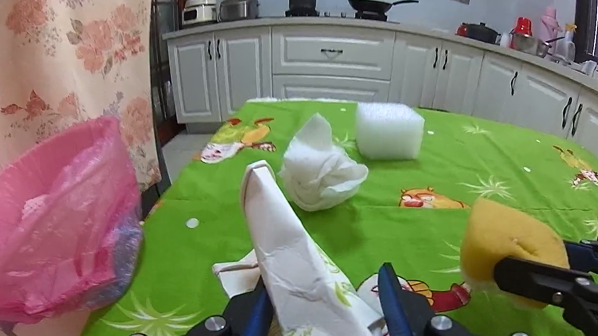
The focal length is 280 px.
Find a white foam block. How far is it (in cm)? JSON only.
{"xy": [388, 130], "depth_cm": 28.6}
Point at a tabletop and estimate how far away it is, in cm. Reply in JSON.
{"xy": [532, 186], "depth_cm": 28.3}
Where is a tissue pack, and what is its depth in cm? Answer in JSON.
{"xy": [305, 294], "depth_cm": 9.1}
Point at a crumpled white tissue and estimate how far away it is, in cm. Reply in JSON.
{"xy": [323, 177], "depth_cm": 19.9}
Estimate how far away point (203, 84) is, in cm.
160.9
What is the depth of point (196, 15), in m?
1.420
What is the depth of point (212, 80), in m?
1.593
